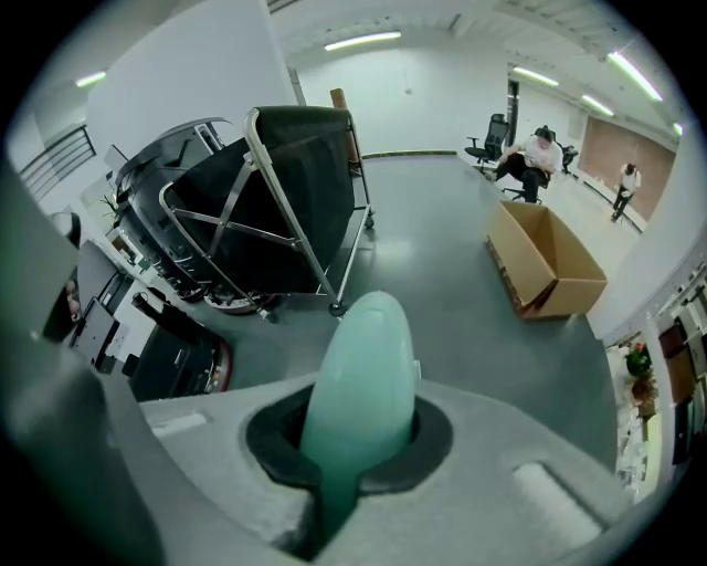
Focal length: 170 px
(1) Quick one: depth of the spot at (455, 146) in cm? Digits only.
Solution: 241.7
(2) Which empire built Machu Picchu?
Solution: The Inca Empire
(3) The spot at (235, 223): more than 70cm from the lens or not? Answer yes or no.
Solution: No
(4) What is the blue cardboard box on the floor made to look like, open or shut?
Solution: The box is brown, not blue, and it's open.
(5) I wonder if the black metal-framed cart at pixel (291, 187) is further away from the camera than the spot at (262, 163). Answer yes or no.
Solution: Yes
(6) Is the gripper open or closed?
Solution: Can't tell from this view
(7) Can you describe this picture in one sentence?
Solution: A fisheye view from a gripper shows a room with a grey-green floor, a black fabric cart on wheels, an open cardboard box, dark machines on the left, and two people in the background.
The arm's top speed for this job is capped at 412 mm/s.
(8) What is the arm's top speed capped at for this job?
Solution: 412 mm/s
